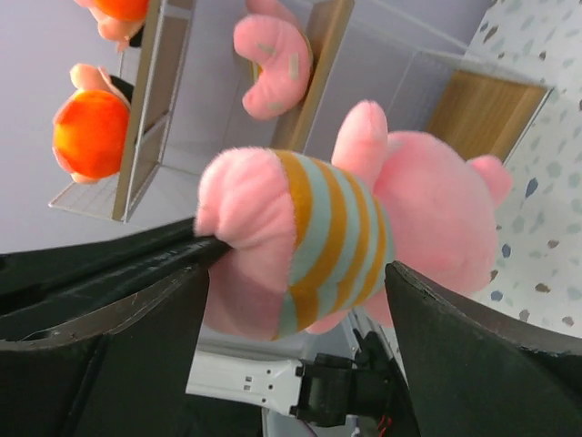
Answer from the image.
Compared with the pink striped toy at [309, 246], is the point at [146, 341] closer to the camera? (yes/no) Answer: Yes
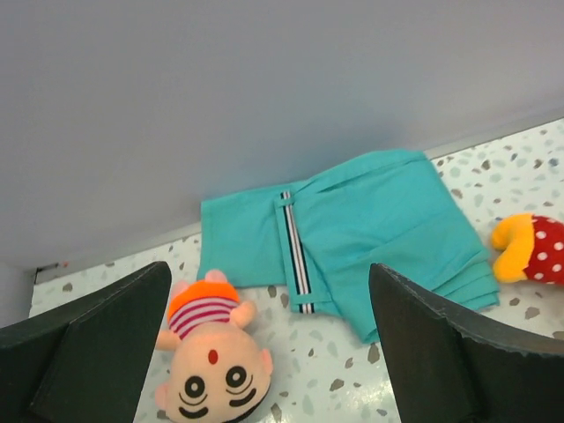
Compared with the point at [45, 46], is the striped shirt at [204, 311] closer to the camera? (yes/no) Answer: No
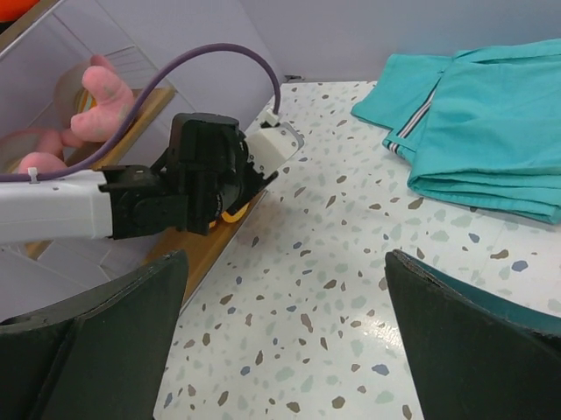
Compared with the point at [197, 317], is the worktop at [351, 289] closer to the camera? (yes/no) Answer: Yes
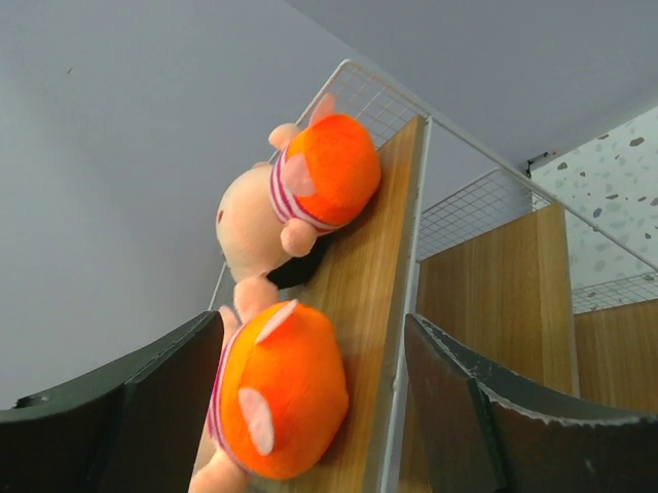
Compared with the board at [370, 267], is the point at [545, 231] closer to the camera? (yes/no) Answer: No
